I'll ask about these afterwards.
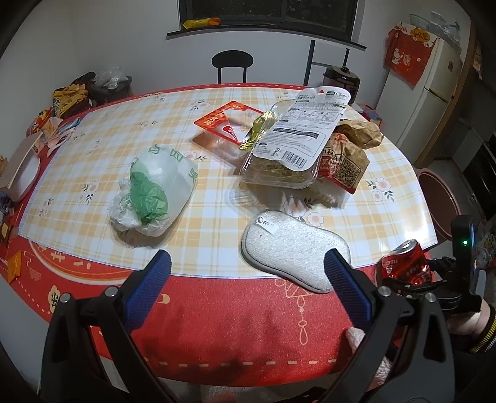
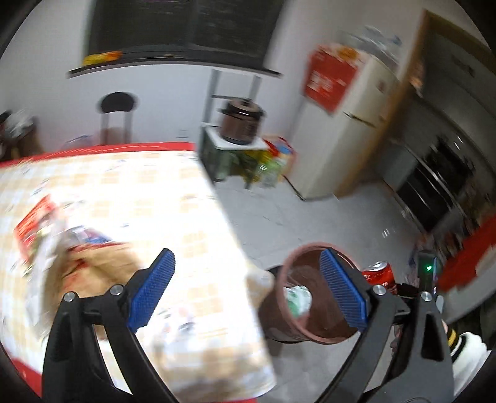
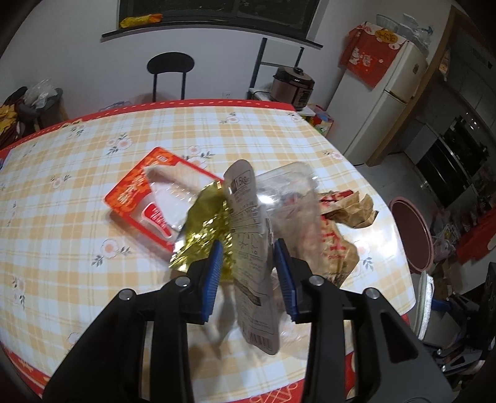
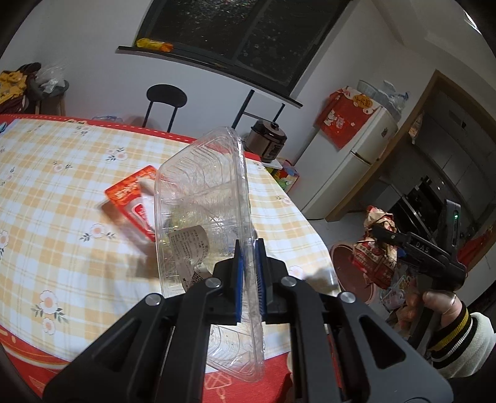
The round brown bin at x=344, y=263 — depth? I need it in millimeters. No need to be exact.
around 668mm
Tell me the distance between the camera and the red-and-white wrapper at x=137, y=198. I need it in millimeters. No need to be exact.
around 294mm
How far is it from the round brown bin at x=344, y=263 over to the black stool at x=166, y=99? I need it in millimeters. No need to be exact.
around 1195mm
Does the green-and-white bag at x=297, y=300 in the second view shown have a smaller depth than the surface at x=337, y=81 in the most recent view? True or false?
true
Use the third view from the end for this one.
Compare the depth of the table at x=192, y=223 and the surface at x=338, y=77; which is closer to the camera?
the table at x=192, y=223
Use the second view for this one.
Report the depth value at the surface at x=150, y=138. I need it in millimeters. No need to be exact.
around 1281mm
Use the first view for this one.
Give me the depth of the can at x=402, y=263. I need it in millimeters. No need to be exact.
around 196mm
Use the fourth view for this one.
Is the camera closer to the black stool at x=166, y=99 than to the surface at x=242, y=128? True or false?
true
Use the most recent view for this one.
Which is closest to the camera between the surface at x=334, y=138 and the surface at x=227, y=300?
the surface at x=227, y=300
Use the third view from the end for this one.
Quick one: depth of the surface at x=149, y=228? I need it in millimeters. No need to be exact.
around 332mm
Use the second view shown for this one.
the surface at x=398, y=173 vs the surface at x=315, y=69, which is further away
the surface at x=398, y=173
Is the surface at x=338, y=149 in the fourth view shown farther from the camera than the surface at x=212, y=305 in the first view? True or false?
true
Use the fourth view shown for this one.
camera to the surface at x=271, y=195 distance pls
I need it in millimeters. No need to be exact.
around 568mm
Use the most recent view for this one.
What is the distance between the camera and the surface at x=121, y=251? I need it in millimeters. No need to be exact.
around 259mm
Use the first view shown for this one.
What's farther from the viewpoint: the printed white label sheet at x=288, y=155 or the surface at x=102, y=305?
the printed white label sheet at x=288, y=155
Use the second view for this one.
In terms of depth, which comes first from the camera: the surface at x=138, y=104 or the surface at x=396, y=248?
the surface at x=138, y=104
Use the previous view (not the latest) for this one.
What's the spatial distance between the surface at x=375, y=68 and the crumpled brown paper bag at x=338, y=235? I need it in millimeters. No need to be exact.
around 1570mm
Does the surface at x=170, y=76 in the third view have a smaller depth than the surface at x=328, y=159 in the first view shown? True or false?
false
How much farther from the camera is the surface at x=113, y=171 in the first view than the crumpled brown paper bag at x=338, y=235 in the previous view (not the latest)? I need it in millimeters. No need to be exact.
154mm
